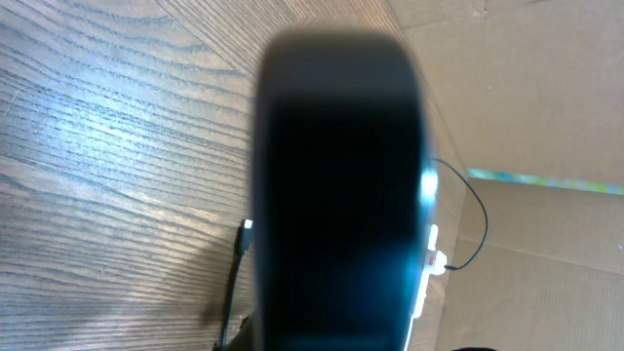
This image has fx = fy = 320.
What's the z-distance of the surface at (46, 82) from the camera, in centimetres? 16.7
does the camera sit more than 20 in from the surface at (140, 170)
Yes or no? No.
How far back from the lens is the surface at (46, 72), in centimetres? 16.6
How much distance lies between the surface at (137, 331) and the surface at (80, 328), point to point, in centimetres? 3.8
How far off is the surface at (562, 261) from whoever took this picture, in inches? 34.4
